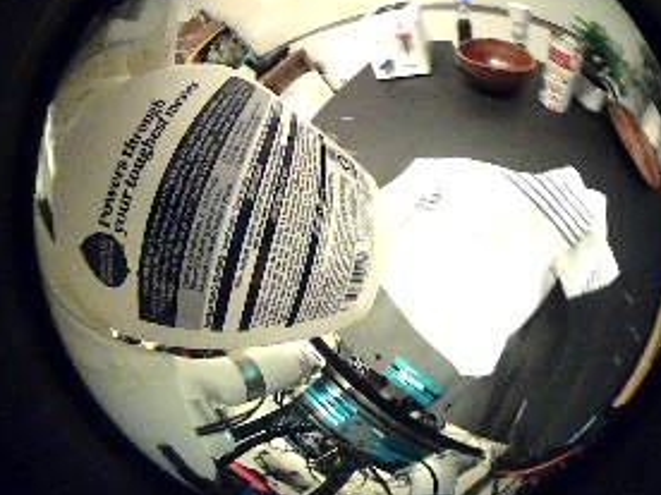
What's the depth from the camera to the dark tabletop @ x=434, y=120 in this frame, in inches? It's roughly 10.4 in from the lens.
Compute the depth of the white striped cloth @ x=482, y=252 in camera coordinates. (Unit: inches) Somewhere near 7.5 in.
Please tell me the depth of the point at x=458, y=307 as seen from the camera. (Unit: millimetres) 197 mm, roughly.
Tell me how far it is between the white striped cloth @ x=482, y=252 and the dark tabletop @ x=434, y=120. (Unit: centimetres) Roughly 28.0 cm.
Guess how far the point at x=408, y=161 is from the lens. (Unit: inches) It's about 11.2 in away.
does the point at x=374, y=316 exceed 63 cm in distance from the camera no
